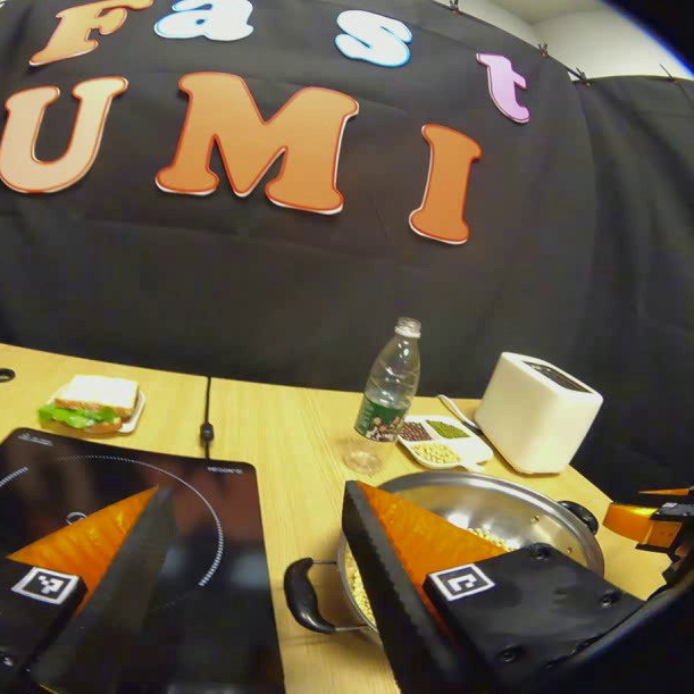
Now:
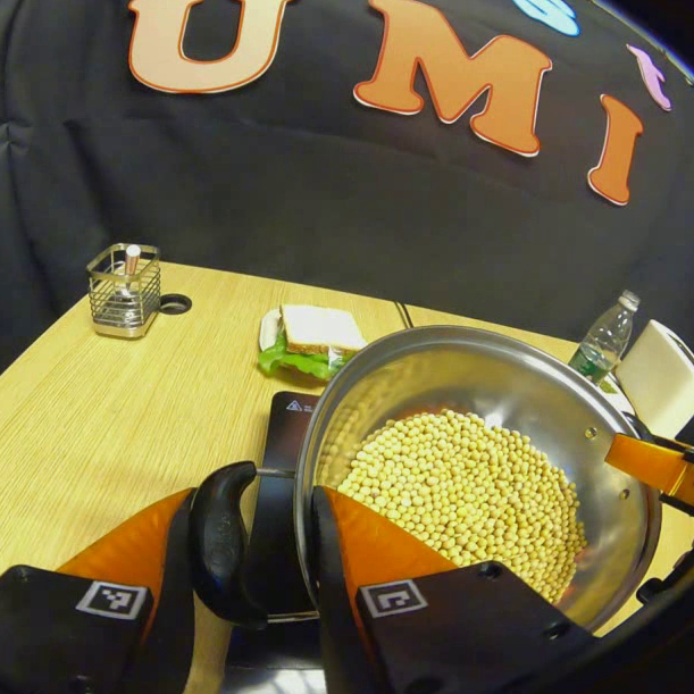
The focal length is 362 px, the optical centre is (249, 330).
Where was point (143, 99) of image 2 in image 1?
[5, 196]
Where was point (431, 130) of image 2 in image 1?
[228, 205]
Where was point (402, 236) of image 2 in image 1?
[209, 311]
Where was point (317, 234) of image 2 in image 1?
[133, 315]
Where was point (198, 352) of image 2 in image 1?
[2, 408]
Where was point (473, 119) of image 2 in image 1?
[268, 187]
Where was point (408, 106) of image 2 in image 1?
[204, 185]
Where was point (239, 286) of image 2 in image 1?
[63, 365]
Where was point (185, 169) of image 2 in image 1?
[30, 262]
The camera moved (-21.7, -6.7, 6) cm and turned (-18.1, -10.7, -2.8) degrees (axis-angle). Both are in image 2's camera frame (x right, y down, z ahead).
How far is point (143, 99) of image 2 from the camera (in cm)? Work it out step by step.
In image 1: (5, 196)
Lens distortion: too large to triangulate
Depth: about 51.7 cm
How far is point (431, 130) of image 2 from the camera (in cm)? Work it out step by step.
In image 1: (228, 205)
Lens distortion: too large to triangulate
Depth: about 45.9 cm
